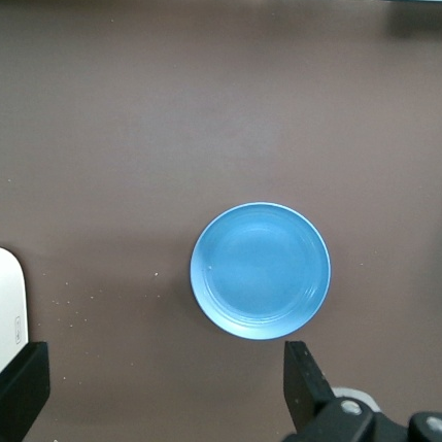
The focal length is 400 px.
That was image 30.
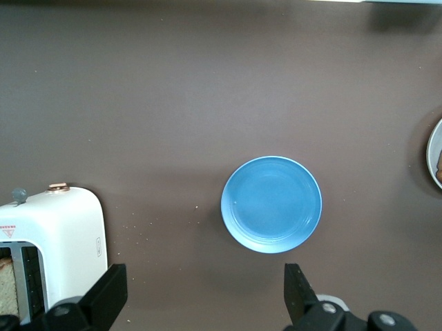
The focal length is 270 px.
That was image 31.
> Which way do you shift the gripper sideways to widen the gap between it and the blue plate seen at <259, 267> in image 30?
Left
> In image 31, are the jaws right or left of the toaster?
Right
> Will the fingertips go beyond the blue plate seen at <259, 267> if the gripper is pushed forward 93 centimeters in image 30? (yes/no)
Yes
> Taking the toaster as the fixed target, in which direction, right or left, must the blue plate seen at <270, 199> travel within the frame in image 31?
Left
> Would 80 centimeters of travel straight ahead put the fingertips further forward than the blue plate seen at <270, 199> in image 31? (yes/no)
Yes
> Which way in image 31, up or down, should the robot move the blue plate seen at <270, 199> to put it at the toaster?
Down
